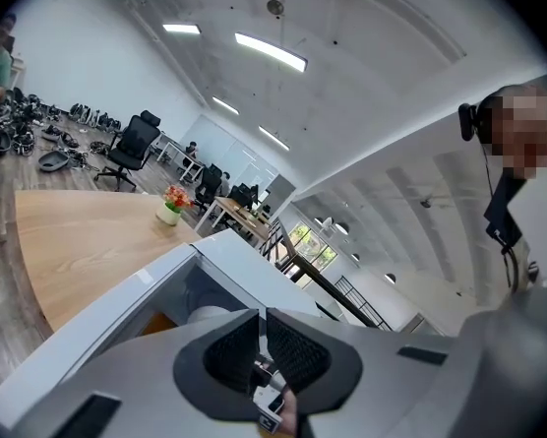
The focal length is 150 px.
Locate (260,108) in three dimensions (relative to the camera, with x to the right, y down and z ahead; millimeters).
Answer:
(-382, -3689, 4415)

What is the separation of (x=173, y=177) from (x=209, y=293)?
4392mm

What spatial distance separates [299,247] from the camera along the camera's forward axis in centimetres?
574.0

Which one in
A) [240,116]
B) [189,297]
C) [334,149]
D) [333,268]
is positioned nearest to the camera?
[189,297]

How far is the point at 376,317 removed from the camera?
172.50 inches

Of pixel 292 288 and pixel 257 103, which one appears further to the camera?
pixel 257 103

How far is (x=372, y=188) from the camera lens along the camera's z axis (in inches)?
143.65

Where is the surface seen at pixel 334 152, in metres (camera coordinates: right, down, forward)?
(1.698, -1.858, 3.864)

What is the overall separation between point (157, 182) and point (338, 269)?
6647 millimetres

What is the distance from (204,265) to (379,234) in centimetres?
625.1

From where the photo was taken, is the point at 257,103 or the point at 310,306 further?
the point at 257,103

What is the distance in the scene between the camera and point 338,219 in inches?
244.44

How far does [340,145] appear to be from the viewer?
3.470 m

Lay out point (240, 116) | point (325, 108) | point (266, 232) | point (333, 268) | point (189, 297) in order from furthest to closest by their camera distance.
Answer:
point (333, 268) → point (240, 116) → point (325, 108) → point (266, 232) → point (189, 297)

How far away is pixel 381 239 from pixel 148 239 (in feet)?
21.518

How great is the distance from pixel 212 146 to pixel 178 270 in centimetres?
582.2

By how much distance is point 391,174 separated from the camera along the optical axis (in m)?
2.774

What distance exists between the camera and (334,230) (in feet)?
19.425

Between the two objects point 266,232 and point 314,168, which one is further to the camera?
point 314,168

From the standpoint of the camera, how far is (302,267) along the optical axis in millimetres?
1212

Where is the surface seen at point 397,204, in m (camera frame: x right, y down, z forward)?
(3.170, -0.437, 3.251)

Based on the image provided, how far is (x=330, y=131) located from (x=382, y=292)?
5.895m

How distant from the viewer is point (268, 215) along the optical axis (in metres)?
5.669
